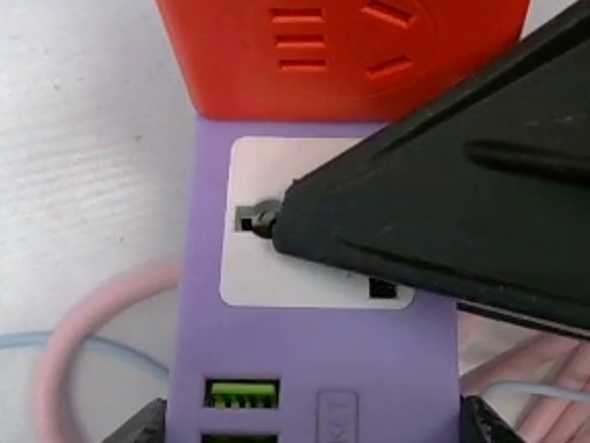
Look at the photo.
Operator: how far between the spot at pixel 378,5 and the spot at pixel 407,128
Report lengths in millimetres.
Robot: 20 millimetres.
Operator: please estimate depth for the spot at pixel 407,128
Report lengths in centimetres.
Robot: 13.0 centimetres.
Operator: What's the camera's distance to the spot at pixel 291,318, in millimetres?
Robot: 137 millimetres.
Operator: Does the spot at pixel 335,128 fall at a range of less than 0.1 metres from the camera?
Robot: No.
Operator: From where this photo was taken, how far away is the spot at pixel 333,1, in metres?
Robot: 0.119 metres.
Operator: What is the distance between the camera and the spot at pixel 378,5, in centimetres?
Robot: 11.9 centimetres.
